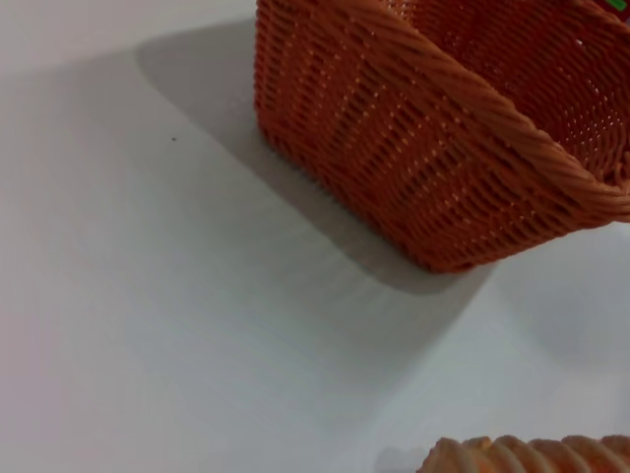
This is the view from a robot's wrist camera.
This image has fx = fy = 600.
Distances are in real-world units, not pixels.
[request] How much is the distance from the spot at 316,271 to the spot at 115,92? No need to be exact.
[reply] 0.13 meters.
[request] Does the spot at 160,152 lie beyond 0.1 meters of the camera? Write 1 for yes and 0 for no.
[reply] 1
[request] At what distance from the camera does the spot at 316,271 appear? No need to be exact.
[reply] 0.26 meters.
